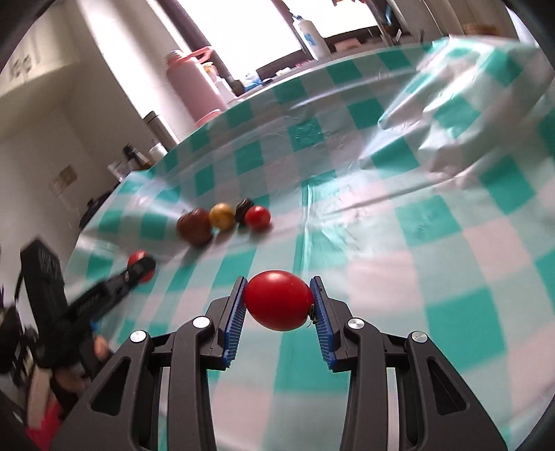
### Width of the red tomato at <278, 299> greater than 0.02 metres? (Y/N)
Y.

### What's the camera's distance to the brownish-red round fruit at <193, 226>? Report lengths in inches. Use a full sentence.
The depth of the brownish-red round fruit at <193, 226> is 13.0 inches.

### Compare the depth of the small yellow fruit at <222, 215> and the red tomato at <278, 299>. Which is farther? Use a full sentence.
Between the red tomato at <278, 299> and the small yellow fruit at <222, 215>, the one that lies farther from the camera is the small yellow fruit.

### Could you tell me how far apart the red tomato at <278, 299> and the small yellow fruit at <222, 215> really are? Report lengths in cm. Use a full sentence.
The Euclidean distance from the red tomato at <278, 299> to the small yellow fruit at <222, 215> measures 25.5 centimetres.

